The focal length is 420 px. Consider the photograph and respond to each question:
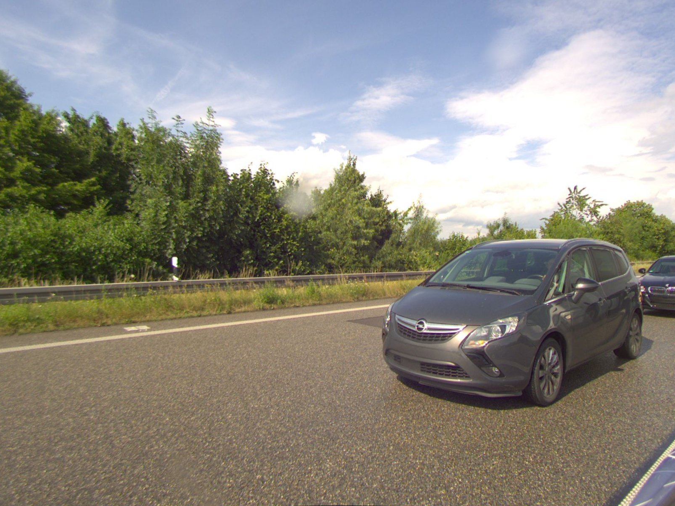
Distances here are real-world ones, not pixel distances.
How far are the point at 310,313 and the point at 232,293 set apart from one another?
221 cm

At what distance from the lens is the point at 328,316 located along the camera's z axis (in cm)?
936

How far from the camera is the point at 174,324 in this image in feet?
28.1

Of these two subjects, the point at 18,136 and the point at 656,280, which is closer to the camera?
the point at 656,280

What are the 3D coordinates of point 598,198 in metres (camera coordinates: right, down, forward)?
(29.53, -5.89, 46.82)

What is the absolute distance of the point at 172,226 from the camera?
12583mm

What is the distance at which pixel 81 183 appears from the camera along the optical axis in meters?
15.5

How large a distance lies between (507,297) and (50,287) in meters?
8.73

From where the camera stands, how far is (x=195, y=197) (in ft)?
42.8

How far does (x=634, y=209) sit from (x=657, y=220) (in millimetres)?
8436

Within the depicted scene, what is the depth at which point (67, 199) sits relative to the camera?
15054mm

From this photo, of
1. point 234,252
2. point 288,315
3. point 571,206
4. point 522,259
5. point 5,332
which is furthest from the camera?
point 571,206

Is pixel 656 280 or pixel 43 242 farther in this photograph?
pixel 43 242

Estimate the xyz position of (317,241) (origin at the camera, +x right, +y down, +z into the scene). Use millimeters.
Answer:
(-939, -513, 19381)

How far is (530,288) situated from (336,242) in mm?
13798

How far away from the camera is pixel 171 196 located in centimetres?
1313

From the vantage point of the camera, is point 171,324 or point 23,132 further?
point 23,132

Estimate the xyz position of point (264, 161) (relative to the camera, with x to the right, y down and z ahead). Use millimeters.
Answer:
(-2829, -3435, 16302)

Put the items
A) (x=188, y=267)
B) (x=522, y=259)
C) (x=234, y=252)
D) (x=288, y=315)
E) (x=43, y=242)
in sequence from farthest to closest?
1. (x=234, y=252)
2. (x=188, y=267)
3. (x=43, y=242)
4. (x=288, y=315)
5. (x=522, y=259)

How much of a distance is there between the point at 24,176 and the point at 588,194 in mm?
50830

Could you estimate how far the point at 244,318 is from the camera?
29.9 ft

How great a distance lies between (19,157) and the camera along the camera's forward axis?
14.4 metres

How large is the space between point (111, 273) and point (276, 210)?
5687 millimetres
